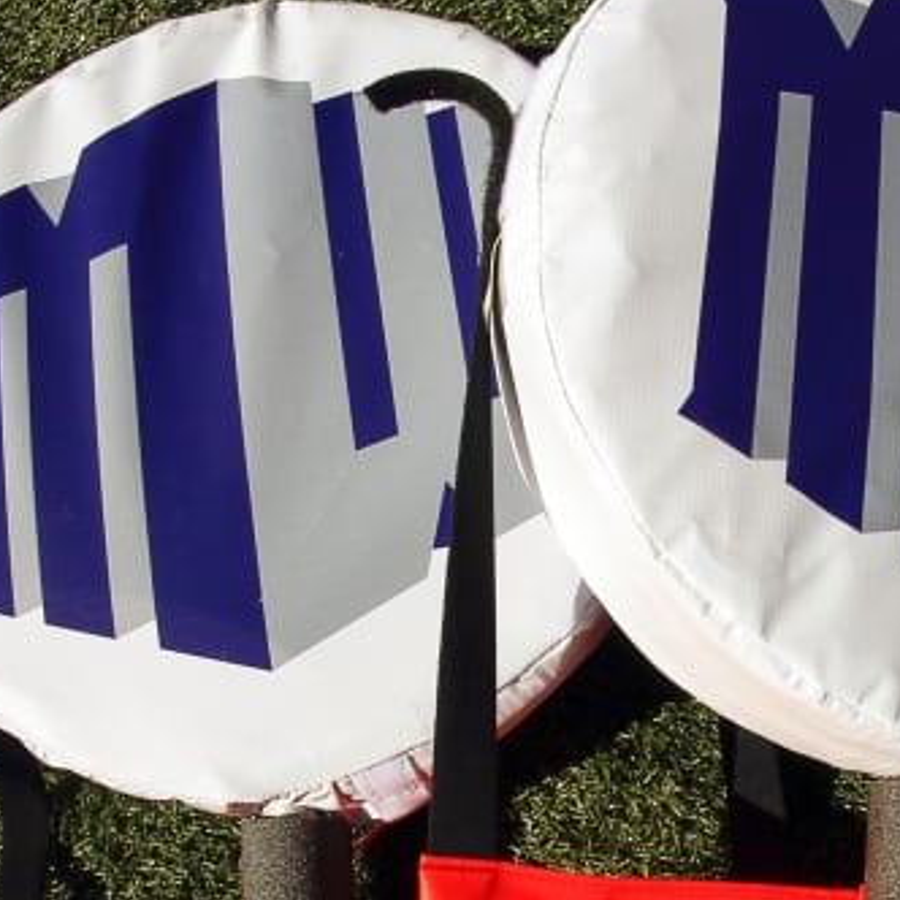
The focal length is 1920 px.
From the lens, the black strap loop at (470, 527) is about 87.0 cm away.
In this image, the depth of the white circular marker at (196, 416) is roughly 95.7 cm.
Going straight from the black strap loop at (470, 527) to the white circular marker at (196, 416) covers 17.4 cm.
